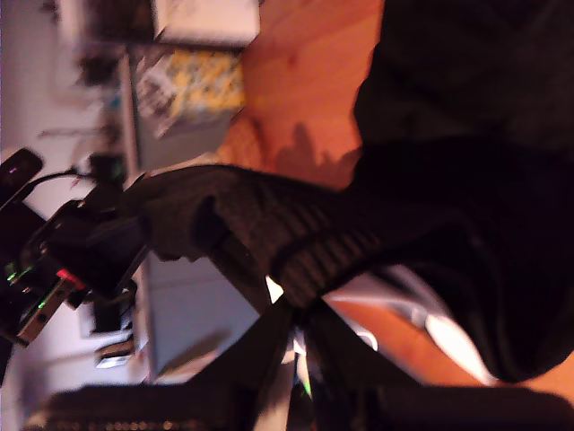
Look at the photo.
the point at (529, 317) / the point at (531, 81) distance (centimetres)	13.8
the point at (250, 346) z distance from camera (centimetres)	7.7
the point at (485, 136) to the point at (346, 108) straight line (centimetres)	22.0
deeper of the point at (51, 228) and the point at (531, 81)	point at (51, 228)
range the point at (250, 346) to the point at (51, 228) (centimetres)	29.8
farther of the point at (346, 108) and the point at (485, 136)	point at (346, 108)
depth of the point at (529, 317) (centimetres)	24.1
